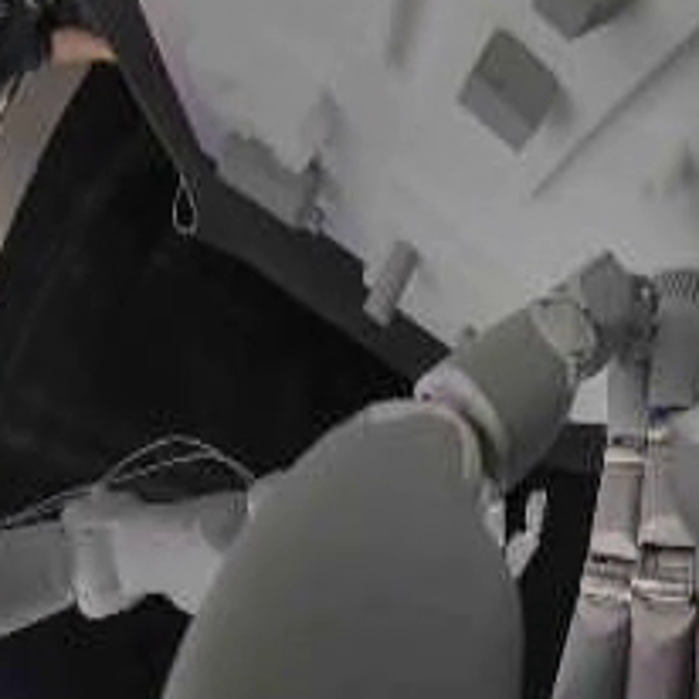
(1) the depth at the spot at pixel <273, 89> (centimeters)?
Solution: 22.0 centimeters.
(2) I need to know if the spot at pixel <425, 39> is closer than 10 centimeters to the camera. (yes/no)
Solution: No.
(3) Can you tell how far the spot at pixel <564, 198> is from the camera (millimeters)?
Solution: 163 millimeters.
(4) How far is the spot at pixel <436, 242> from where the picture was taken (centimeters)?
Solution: 24.2 centimeters.
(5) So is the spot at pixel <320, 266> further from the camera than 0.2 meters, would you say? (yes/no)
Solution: Yes.
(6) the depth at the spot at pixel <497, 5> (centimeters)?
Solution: 11.1 centimeters.
